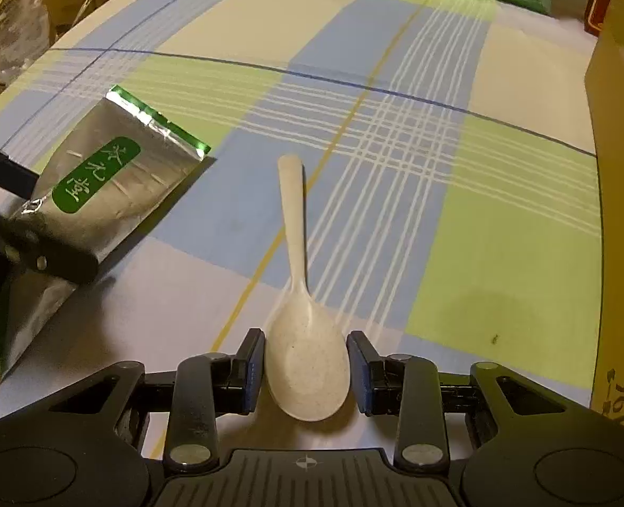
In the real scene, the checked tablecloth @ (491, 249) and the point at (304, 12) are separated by 29.1 centimetres, point to point.
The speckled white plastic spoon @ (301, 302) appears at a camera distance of 16.6 centimetres.
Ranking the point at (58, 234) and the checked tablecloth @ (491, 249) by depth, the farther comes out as the checked tablecloth @ (491, 249).
